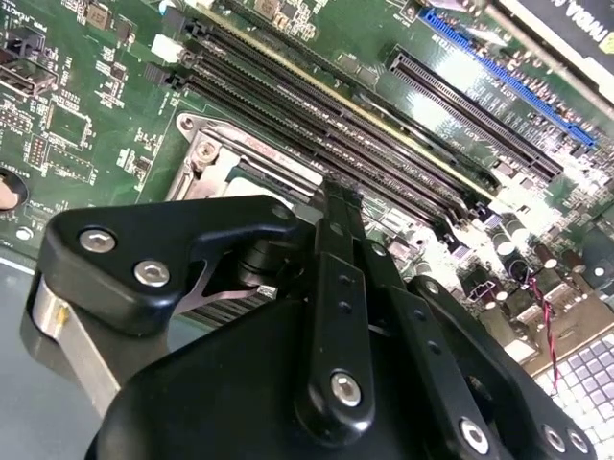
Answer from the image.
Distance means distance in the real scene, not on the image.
The distance from the point at [139, 109] to the point at [540, 313] is 0.22 metres.
Between the point at [111, 210] and the point at [540, 313], the greater distance from the camera belongs to the point at [540, 313].
The point at [210, 62] lies at roughly 0.15 metres from the camera.
Looking through the camera, the point at [82, 22] is about 0.14 metres away.
Comparing how far the point at [330, 36] and the point at [364, 382] are from the camera, the farther is the point at [330, 36].
